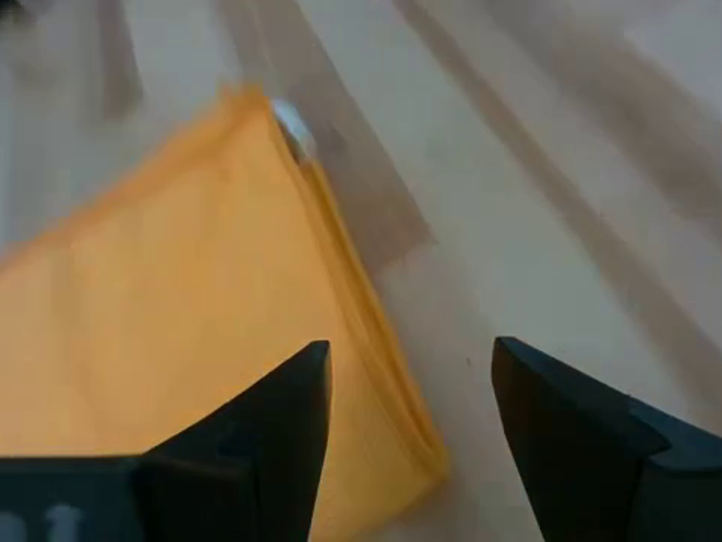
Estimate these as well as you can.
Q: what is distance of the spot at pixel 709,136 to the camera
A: 140 mm.
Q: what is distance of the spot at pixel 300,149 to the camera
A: 186 mm.
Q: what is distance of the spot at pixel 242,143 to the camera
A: 198 mm.
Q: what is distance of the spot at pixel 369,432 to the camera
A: 132 mm.
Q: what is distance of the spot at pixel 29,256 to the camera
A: 214 mm.
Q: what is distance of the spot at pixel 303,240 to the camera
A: 167 mm.
